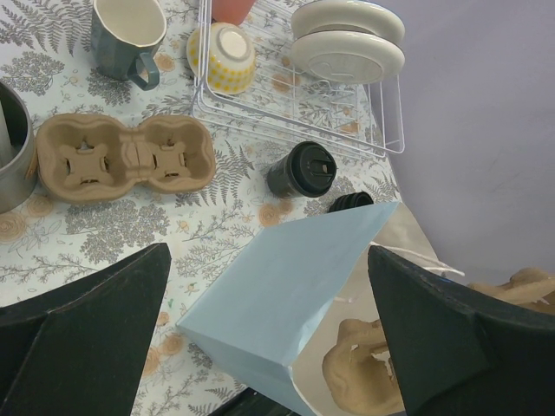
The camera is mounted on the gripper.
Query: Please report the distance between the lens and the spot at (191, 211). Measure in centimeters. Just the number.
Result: 52.0
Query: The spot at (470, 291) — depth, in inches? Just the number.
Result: 3.6
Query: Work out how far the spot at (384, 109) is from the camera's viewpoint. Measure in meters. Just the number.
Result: 0.814
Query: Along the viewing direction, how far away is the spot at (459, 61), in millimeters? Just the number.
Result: 666
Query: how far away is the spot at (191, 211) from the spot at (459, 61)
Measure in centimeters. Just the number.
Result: 59.5
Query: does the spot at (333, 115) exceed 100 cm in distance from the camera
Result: nope
